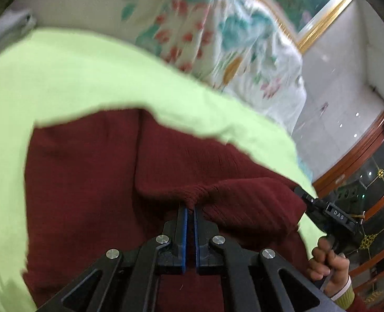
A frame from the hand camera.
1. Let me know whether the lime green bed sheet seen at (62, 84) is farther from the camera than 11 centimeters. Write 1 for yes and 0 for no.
1
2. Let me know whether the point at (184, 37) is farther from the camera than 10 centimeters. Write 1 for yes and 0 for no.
1
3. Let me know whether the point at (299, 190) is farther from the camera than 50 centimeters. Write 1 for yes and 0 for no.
0
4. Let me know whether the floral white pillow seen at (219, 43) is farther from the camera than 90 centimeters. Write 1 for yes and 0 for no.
0
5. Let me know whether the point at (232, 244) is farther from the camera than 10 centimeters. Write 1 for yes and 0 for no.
0
